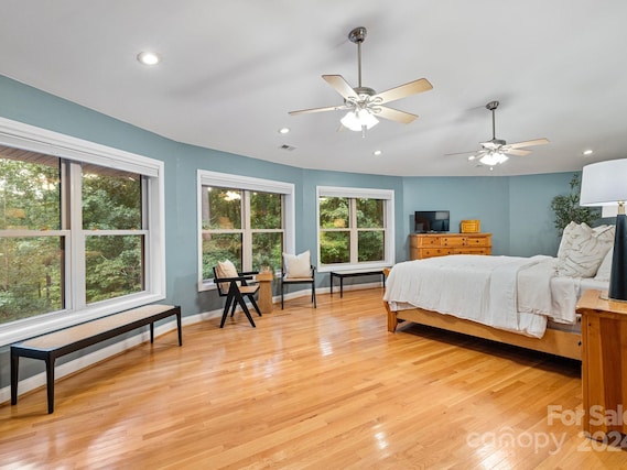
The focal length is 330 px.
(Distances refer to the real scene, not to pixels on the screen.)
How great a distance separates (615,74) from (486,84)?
115 centimetres

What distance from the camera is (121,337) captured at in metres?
3.35

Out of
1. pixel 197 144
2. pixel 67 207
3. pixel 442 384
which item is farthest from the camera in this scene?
pixel 197 144

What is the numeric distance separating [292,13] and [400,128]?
8.48 ft

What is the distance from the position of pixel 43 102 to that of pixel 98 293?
1.81 meters

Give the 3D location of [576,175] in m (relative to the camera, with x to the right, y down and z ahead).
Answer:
(5.53, -1.25, 7.03)

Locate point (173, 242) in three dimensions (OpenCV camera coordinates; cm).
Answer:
(-178, 10, 418)

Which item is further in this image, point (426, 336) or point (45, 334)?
point (426, 336)

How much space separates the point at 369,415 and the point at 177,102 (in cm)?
308

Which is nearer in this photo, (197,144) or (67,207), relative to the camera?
(67,207)

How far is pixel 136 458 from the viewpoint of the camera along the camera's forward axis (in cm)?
175

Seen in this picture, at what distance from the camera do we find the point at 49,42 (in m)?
2.08

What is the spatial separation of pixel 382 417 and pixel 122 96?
10.8 feet

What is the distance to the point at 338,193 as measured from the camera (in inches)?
258

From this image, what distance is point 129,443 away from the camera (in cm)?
189

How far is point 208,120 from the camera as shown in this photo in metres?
3.58

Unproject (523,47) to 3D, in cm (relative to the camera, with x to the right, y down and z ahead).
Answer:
(157, -140, 249)

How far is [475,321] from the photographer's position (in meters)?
3.19

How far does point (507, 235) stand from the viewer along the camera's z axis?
7.67 meters

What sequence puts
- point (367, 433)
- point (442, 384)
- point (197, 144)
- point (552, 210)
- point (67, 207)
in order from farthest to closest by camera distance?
point (552, 210)
point (197, 144)
point (67, 207)
point (442, 384)
point (367, 433)

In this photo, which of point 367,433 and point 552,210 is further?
point 552,210

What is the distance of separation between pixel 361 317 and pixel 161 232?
2.81 m

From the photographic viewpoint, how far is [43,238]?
2.84m
